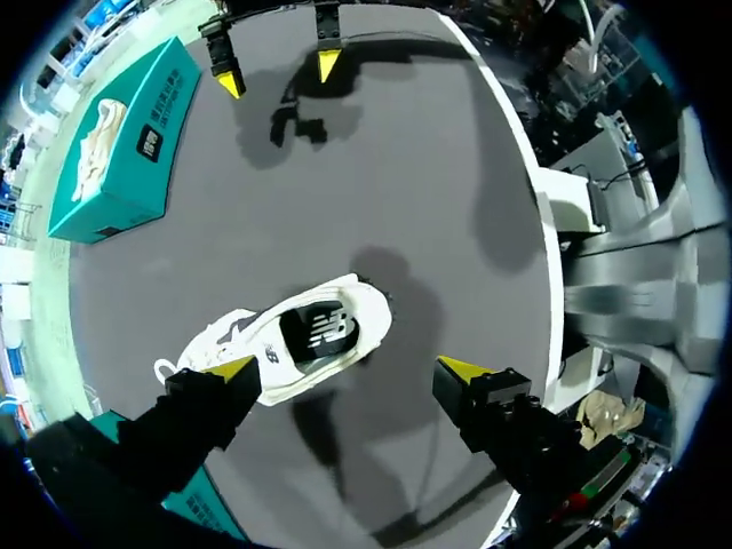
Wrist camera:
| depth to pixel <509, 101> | 333 millimeters. |
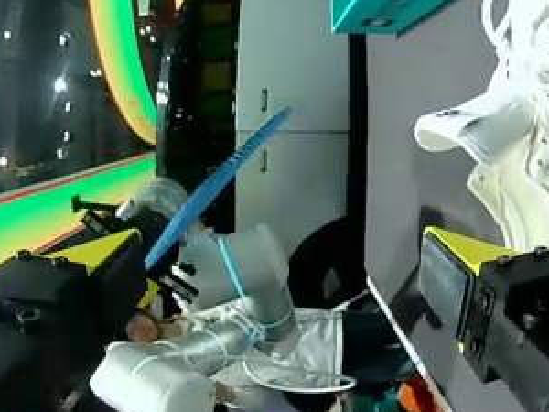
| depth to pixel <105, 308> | 91 millimeters. |
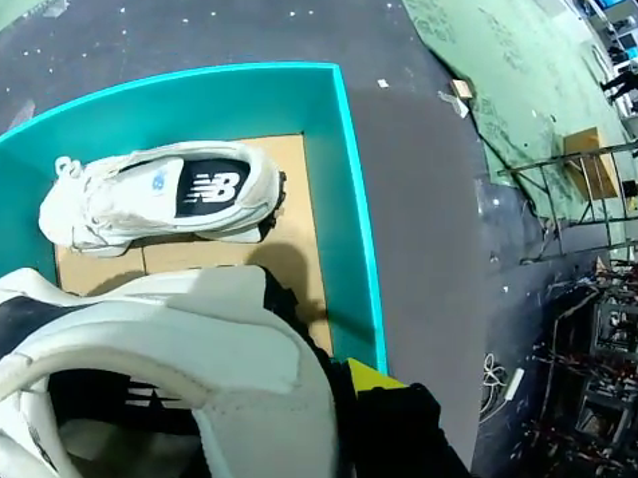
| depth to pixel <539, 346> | 1485 millimeters. |
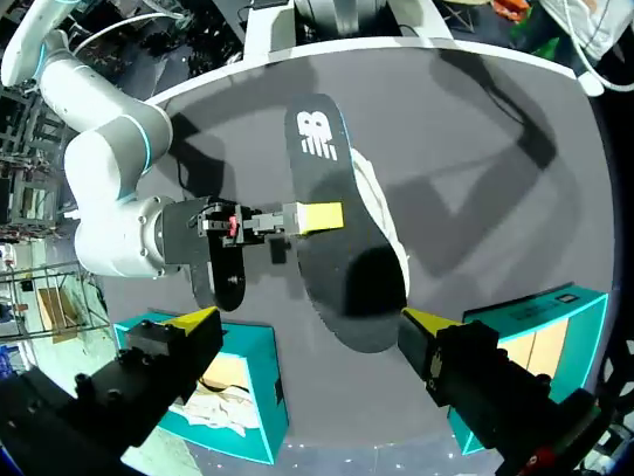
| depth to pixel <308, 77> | 477 millimeters. |
